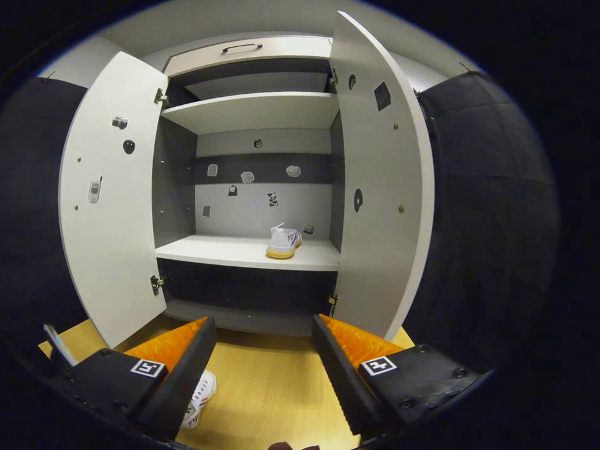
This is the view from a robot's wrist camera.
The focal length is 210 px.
Operator: Length of the straight line joining the top shelf at (249, 109) and the point at (280, 137)?
Robot: That's roughly 8.1 in.
Operator: Give me the direct distance from the point at (303, 348) to the point at (335, 199).
Robot: approx 21.0 in
Operator: please estimate depth for the top shelf at (249, 109)
Robot: Its depth is about 17.7 in.
Operator: distance from camera to the point at (303, 348)?
Robot: About 19.8 in from the camera.
Operator: Taking depth into account, what's the distance between the point at (232, 369) and the point at (262, 359)?
Robot: It's about 3.7 in.
Operator: How far is the point at (341, 204) from me, looking through this camera?
Robot: Close to 20.7 in.
Operator: Depth-wise, the point at (262, 359) or the point at (335, 199): which comes first?
Robot: Looks like the point at (262, 359).
Operator: Which of the point at (232, 369) and the point at (308, 202) is the camera farther from?
Robot: The point at (308, 202), I'd say.
